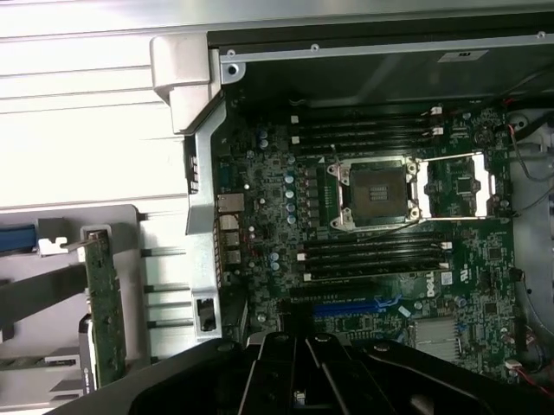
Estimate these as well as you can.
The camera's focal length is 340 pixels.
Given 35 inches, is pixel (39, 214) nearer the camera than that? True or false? True.
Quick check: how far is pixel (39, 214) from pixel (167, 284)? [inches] It's about 6.1 inches.
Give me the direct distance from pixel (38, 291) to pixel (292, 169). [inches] About 10.0 inches.
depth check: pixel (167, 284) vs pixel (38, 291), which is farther My answer is pixel (167, 284).
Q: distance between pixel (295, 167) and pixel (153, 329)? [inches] About 9.2 inches apart.
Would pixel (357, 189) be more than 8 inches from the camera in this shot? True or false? True.
